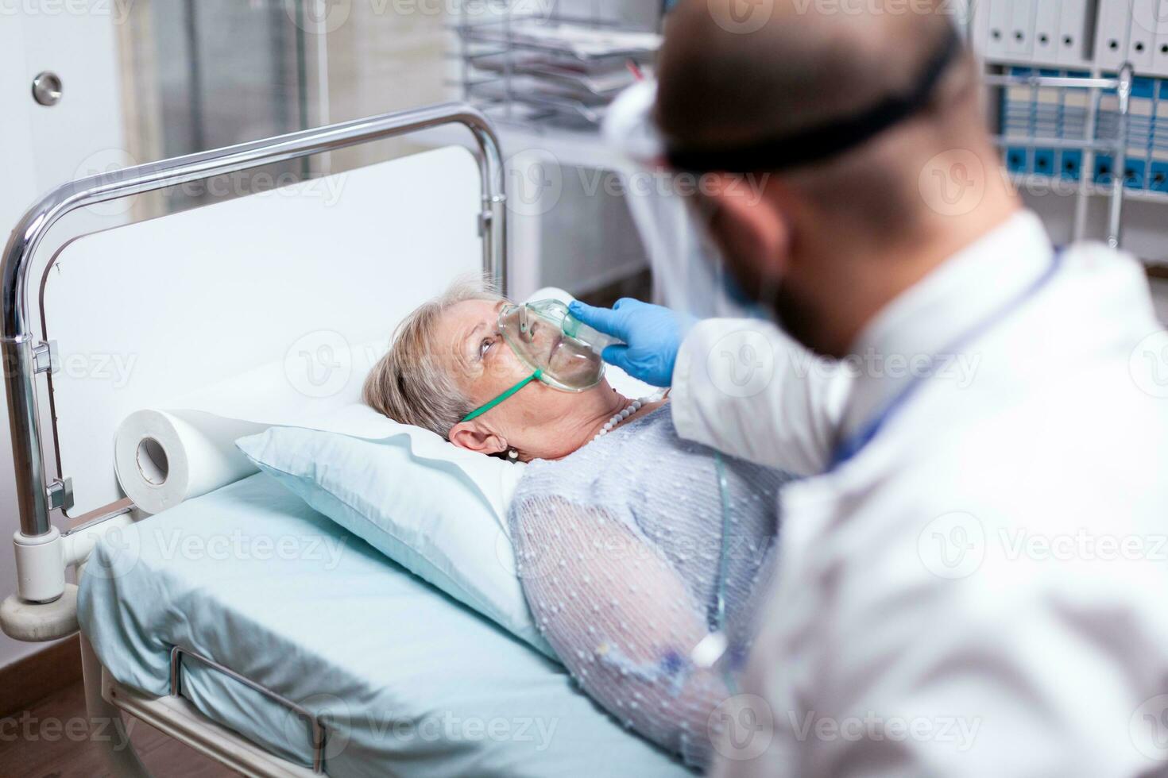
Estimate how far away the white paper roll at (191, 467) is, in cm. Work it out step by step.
Edges: (114, 469), (256, 469)
Actual size ≈ 20.6 cm
Size in the image = 256 - 114 = 142 px
Focal length ≈ 1120 px
Distance from the camera = focal length × actual size / size in the image = 1120 × 20.6 / 142 = 162.5 cm
